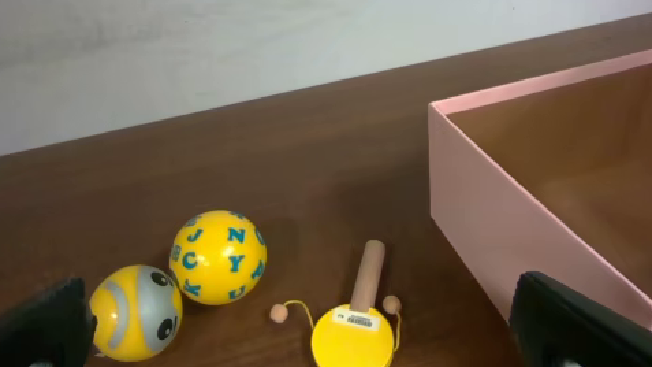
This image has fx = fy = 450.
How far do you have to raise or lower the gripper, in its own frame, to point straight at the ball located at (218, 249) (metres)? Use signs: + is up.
-0.114
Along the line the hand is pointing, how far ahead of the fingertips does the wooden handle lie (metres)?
0.174
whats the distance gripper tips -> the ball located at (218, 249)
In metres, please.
0.197
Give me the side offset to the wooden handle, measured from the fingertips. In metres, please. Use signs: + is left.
-0.048
